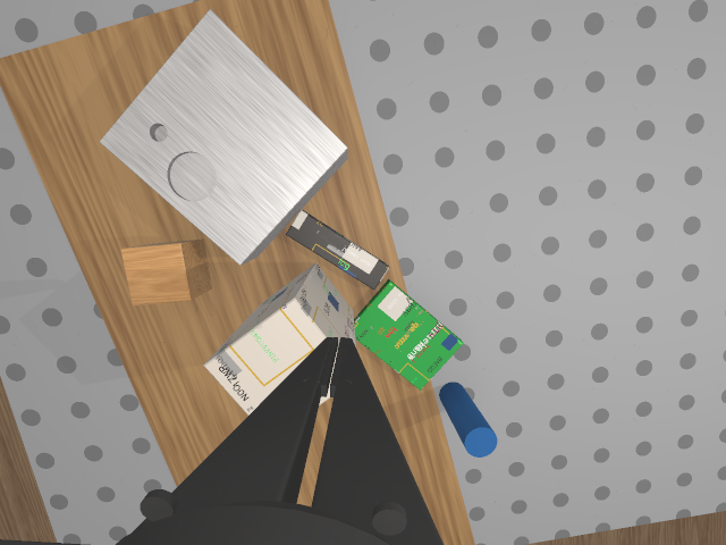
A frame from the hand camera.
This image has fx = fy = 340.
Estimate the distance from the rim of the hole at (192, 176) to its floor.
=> 4 mm.
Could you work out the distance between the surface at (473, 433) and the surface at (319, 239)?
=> 194 mm.
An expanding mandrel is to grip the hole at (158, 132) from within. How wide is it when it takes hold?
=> 12 mm.
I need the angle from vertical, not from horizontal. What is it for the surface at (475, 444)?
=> 90°.
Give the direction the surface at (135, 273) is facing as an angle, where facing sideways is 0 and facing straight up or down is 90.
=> 90°.
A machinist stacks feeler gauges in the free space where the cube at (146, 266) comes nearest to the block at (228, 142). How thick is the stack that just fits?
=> 19 mm.
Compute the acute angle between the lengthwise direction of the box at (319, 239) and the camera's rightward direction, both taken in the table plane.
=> 33°.
